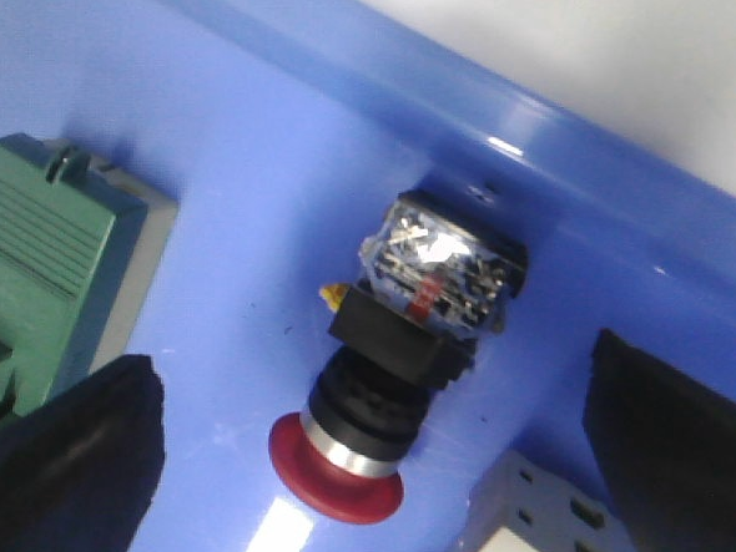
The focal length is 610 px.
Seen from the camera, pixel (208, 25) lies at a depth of 157 mm.
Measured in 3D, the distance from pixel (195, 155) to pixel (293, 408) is 76 mm.
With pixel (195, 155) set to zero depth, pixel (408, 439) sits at -22 mm.
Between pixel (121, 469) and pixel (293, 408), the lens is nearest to pixel (121, 469).
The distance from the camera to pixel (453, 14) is 142 mm.
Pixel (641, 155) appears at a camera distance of 110 mm.
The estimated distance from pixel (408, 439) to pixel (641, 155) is 80 mm.
